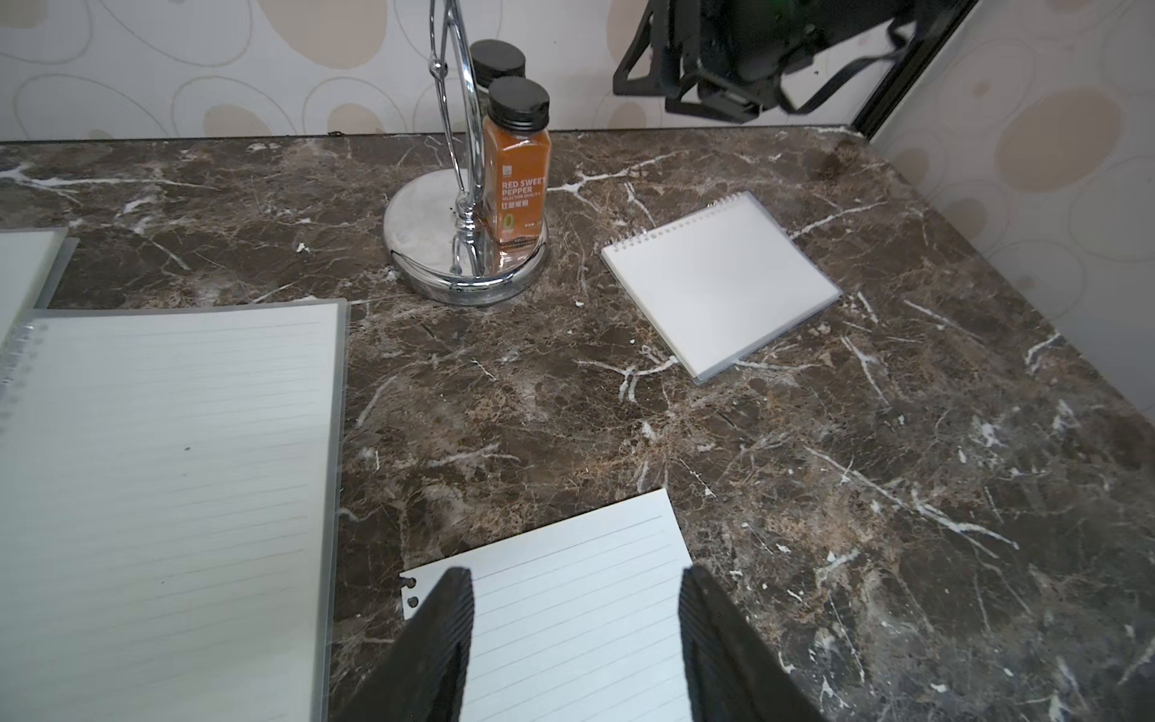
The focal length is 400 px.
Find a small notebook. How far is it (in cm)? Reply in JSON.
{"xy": [716, 274], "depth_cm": 40.2}
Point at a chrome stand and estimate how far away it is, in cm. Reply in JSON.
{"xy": [447, 254], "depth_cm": 33.4}
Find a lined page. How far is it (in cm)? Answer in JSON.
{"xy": [575, 653], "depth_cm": 23.0}
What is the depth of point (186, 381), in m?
0.263
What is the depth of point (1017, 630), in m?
0.280
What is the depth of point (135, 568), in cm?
21.0
